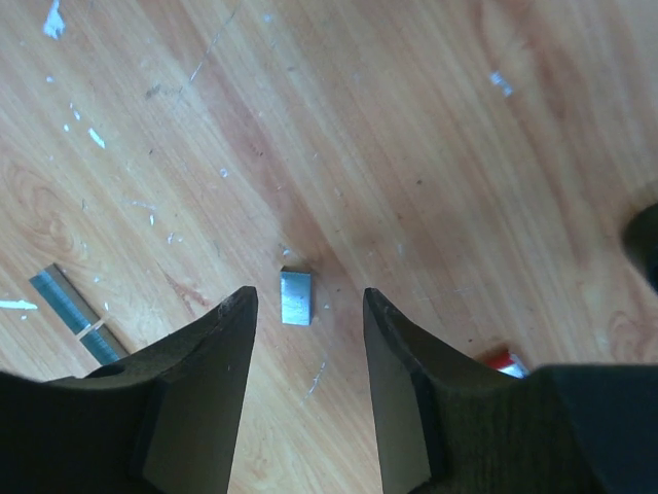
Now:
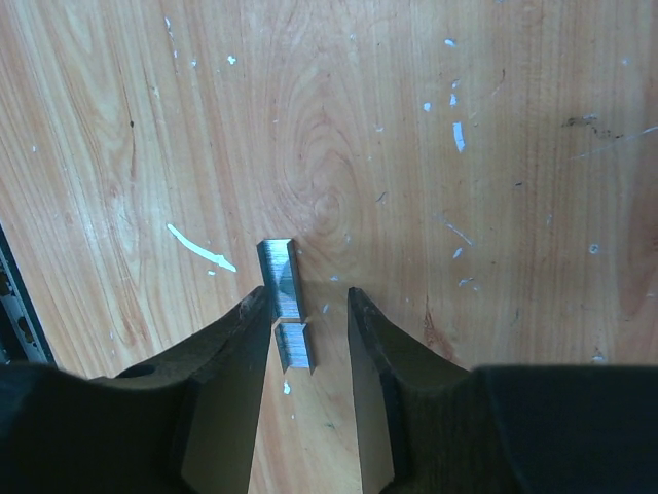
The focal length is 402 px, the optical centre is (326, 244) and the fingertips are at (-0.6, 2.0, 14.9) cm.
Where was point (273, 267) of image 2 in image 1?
[56, 292]
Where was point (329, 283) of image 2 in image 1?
[96, 285]
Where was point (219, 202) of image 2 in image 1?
out of view
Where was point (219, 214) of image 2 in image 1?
[1, 269]
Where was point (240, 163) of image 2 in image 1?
out of view
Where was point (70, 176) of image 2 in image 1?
out of view
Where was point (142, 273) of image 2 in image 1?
out of view
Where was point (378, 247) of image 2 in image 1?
[105, 241]
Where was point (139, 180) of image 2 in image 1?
out of view
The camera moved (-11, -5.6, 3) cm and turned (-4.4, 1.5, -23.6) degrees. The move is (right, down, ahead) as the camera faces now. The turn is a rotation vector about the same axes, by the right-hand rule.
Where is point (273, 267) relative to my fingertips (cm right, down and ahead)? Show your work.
Same point in image 1: (56, 292)
Lens distortion: small
With the camera's turn undone = (56, 292) rotated by (4.4, -1.5, 23.6) degrees = (49, 146)
Parallax in x = 49 - 273 = -224 px
Pixels from centre = 49 - 326 = -277 px
Depth = (focal length × move right - pixels from centre × move ahead) / parallax = (402 × (-11) - (-277) × 3) / (-224) = (-4422 - (-831)) / (-224) = -3591 / (-224) = 16.0 cm
Right of the camera = (x - centre x) × depth / focal length = (273 - 326) × 16.0 / 402 = -2.1 cm
Down from the camera = (y - centre y) × depth / focal length = (267 - 244) × 16.0 / 402 = 0.9 cm
Offset = (right, down, depth) - fingertips = (-2.1, 0.9, 16.0) - (-0.6, 2.0, 14.9) = (-1.5, -1.1, 1.1) cm
If I closed now, would that point be between the fingertips? no
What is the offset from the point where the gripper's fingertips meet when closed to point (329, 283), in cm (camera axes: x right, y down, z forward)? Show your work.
Same point in image 1: (96, 285)
Lens distortion: small
With the camera's turn undone = (96, 285) rotated by (4.4, -1.5, 23.6) degrees = (90, 156)
Parallax in x = 90 - 329 = -239 px
Pixels from centre = 90 - 326 = -236 px
Depth = (focal length × move right - pixels from centre × move ahead) / parallax = (402 × (-11) - (-236) × 3) / (-239) = (-4422 - (-708)) / (-239) = -3714 / (-239) = 15.5 cm
Right of the camera = (x - centre x) × depth / focal length = (329 - 326) × 15.5 / 402 = 0.1 cm
Down from the camera = (y - centre y) × depth / focal length = (283 - 244) × 15.5 / 402 = 1.5 cm
Offset = (right, down, depth) - fingertips = (0.1, 1.5, 15.5) - (-0.6, 2.0, 14.9) = (0.7, -0.5, 0.6) cm
If I closed now, would that point be between the fingertips? maybe
